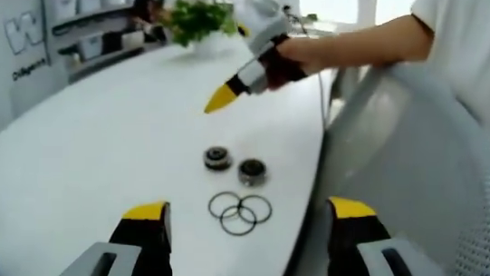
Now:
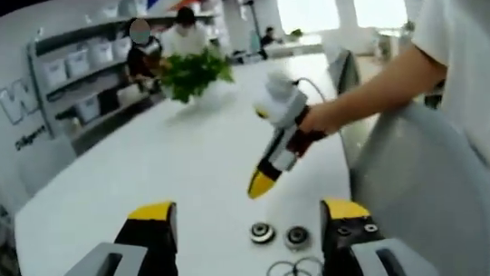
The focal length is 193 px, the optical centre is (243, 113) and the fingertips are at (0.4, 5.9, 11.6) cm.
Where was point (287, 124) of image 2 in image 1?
[264, 41]
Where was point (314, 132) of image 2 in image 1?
[292, 61]
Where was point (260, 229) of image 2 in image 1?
[216, 153]
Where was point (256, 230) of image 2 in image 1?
[212, 153]
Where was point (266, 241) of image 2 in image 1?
[220, 167]
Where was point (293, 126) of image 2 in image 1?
[269, 43]
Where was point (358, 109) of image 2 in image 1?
[342, 55]
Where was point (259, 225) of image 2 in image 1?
[216, 149]
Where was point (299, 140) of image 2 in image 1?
[273, 61]
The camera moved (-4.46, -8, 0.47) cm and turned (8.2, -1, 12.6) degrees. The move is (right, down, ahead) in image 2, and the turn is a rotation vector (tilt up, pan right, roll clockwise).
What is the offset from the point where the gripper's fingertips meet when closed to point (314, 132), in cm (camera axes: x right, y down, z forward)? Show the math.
In image 1: (292, 61)
Lens distortion: small
Without the rotation = (292, 61) rotated by (-8.2, 1, -12.6) degrees = (285, 80)
Shift in y = 80 - 132 = -52 px
Pixels from centre = 80 - 113 = -33 px
Depth = (focal length * move down - pixels from centre * move ahead) / shift = (193 * (-8) - (-33) * 0.47) / (-52) = (-1544 - (-15.51)) / (-52) = -1528.49 / (-52) = 29.4 cm
Right of the camera ≈ 11.4 cm
Down from the camera ≈ 2.9 cm
Offset = (right, down, depth) - fingertips = (11.4, 2.9, 29.4) - (0.4, 5.9, 11.6) = (11.0, -3.0, 17.8) cm
Between the fingers? no
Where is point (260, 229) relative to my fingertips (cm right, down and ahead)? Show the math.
In image 1: (216, 153)
Lens distortion: too large to triangulate
Depth by eye ≈ 27.3 cm
Right of the camera ≈ 2.7 cm
Down from the camera ≈ 18.7 cm
Offset = (right, down, depth) - fingertips = (2.7, 18.7, 27.3) - (0.4, 5.9, 11.6) = (2.3, 12.8, 15.7) cm
Between the fingers? no
